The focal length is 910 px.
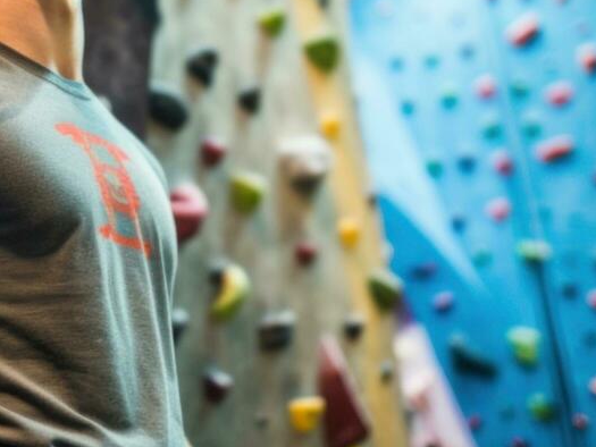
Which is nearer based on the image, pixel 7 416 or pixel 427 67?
pixel 7 416

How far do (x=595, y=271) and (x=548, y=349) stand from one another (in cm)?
43

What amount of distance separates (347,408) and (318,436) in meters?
0.09

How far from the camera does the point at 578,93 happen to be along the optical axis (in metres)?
4.22

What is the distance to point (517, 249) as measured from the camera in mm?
4478

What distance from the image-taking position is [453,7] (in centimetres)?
481

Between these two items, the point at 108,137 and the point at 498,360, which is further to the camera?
the point at 498,360

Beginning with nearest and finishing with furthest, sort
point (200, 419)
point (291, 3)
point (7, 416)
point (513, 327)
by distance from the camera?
point (7, 416)
point (200, 419)
point (291, 3)
point (513, 327)

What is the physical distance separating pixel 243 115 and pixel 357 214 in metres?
0.49

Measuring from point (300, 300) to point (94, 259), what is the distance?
51.7 inches

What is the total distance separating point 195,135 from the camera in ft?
6.62

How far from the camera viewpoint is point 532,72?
4.43 meters

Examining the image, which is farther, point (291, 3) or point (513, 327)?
point (513, 327)

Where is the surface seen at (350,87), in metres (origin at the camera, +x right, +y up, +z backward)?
(0.14, 0.38, -2.57)

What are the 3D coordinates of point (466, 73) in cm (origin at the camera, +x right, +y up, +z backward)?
(84, 78, -474)

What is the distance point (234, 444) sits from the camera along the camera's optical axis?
6.29 ft

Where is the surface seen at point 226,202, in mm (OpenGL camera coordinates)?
(-164, 50, -2068)

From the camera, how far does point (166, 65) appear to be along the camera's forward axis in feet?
6.42

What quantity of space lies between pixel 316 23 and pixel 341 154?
1.24 feet

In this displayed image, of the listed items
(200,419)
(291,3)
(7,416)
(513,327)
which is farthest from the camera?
(513,327)

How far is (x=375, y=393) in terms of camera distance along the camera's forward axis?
236 cm

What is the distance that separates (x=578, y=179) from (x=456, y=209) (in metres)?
0.71

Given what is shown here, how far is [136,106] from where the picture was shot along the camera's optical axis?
1.84 meters
